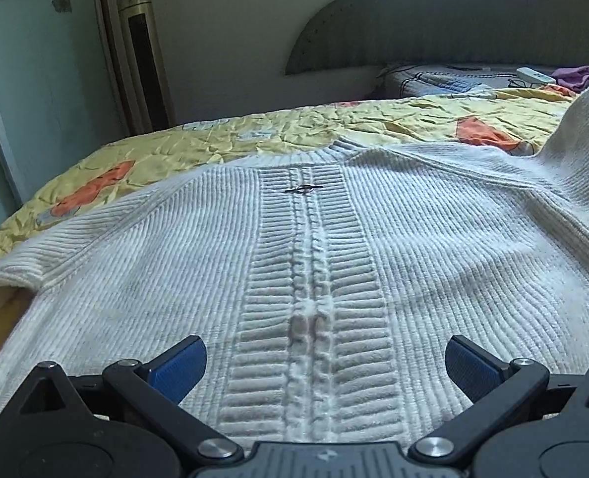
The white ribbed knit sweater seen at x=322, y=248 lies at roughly 0.27 m from the camera.
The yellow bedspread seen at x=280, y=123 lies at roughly 0.65 m from the camera.
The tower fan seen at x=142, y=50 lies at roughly 1.17 m from the camera.
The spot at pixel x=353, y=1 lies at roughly 1.25 m from the camera.
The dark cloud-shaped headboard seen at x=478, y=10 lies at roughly 1.20 m from the camera.
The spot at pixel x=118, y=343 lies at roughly 0.21 m from the camera.
